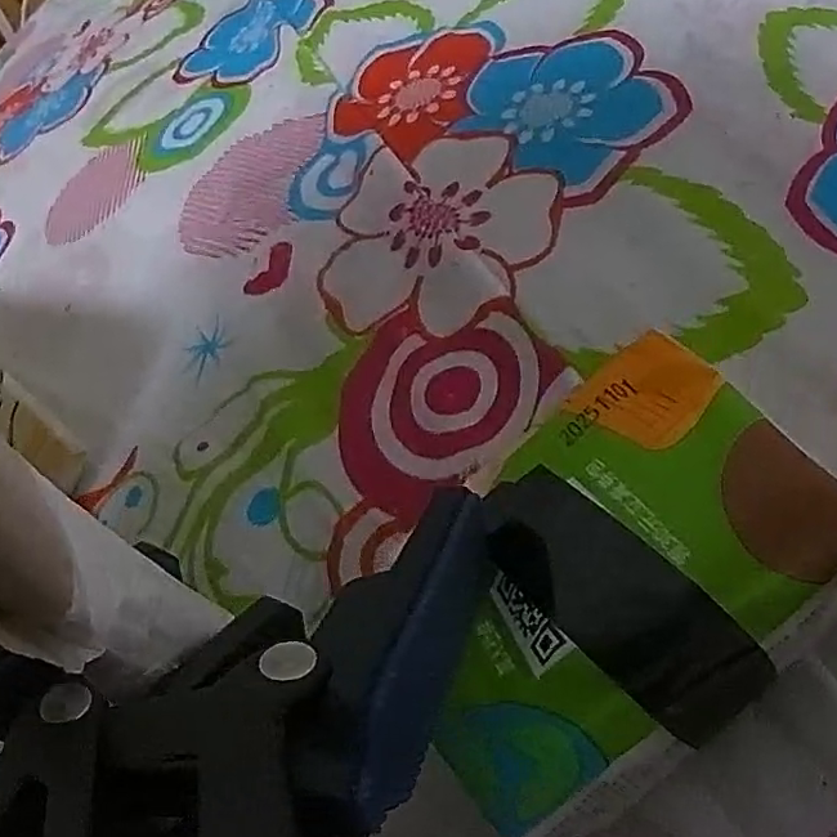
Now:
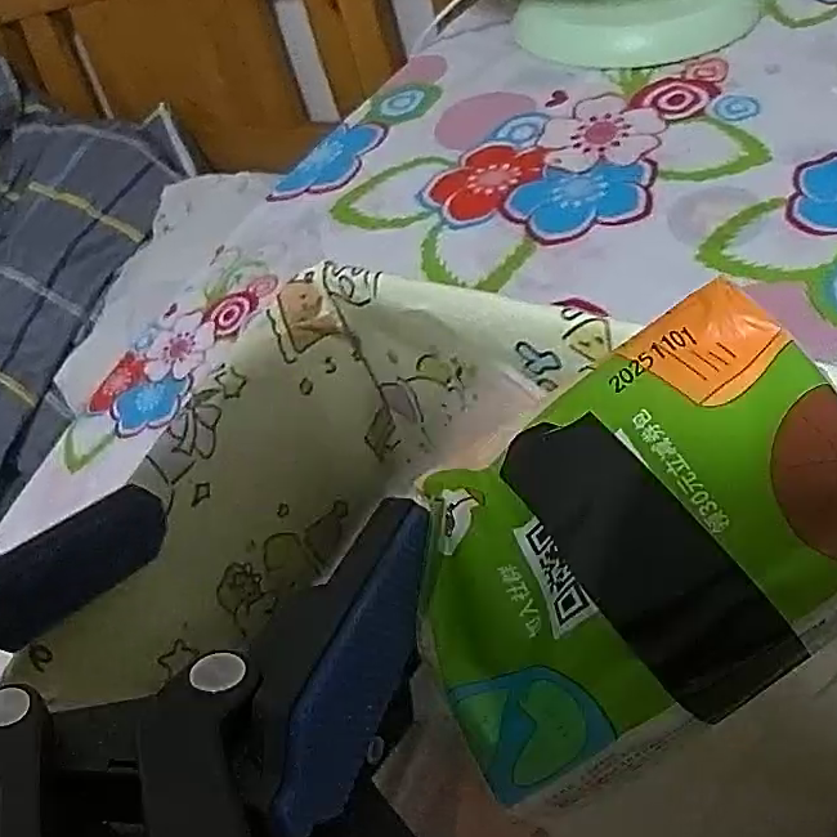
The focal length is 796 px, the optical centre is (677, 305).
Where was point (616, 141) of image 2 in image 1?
[95, 51]
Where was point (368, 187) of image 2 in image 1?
out of view
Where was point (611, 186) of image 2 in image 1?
[68, 95]
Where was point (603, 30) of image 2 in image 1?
out of view
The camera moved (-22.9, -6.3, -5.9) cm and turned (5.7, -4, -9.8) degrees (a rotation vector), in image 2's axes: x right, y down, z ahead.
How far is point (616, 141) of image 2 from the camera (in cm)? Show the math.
Same point in image 1: (95, 51)
Lens distortion: too large to triangulate
Estimated depth: about 41.9 cm
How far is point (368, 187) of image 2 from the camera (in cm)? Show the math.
Same point in image 1: out of view, so can't triangulate
Estimated depth: about 40.6 cm
